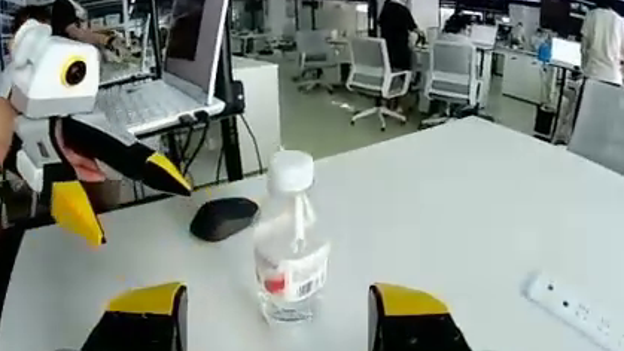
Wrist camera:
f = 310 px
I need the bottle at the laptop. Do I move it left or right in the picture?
Left
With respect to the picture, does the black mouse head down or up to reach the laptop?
Up
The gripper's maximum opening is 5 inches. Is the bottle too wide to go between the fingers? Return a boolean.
False
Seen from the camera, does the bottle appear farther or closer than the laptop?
Closer
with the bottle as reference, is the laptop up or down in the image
Up
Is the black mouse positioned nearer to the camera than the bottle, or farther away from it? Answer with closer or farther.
Farther
